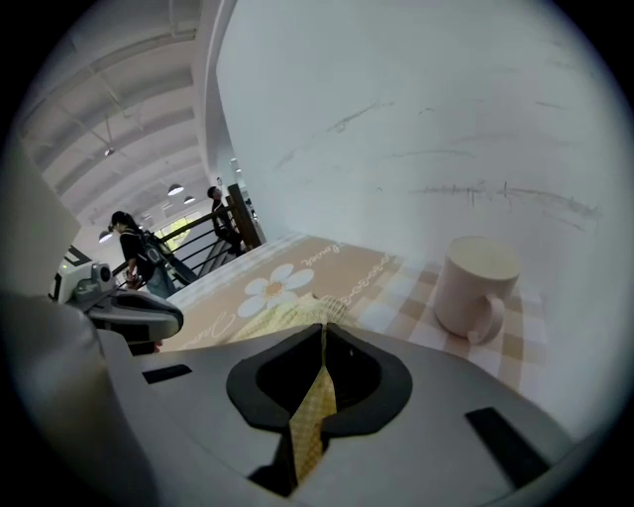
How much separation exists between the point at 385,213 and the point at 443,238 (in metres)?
0.115

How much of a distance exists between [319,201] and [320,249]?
13.9cm

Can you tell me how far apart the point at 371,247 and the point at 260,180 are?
27.22 inches

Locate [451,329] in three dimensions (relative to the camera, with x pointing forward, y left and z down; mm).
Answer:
(128, -146, 89)

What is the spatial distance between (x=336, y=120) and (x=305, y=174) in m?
0.186

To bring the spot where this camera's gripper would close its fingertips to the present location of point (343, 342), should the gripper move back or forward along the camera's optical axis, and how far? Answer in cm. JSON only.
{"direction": "back", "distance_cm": 2.6}

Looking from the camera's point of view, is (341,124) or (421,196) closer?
(421,196)

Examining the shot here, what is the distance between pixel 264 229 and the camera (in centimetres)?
104.9

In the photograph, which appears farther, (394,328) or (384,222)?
(384,222)

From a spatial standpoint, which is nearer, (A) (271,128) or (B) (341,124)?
(B) (341,124)

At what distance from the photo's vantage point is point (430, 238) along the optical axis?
8.93 inches

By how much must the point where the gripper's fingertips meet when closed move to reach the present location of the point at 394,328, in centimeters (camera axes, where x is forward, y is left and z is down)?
(6.1, -9.8, 4.5)

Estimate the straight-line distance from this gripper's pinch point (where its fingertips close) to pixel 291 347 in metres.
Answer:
0.037

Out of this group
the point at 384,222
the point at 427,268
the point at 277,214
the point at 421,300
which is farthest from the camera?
the point at 277,214

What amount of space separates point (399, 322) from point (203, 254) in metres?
3.471

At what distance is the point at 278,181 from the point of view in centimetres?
56.0

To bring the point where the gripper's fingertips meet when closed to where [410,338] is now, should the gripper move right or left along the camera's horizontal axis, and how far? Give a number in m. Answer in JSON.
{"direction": "right", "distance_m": 0.111}

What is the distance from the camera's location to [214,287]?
38.6 cm

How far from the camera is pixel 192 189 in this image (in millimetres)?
3866

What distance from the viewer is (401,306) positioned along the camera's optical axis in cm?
19.3

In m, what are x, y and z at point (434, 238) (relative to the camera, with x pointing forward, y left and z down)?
(0.221, -0.189, -0.023)

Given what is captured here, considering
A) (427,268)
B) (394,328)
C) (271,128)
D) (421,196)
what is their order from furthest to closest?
(271,128) > (427,268) > (421,196) > (394,328)

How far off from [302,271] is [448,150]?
1.150ft

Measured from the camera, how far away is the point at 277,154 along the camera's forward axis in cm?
47.4

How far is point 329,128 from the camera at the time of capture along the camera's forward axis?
10.70 inches

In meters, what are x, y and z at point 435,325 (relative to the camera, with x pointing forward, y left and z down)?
(0.150, -0.140, 0.092)

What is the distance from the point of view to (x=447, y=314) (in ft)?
0.434
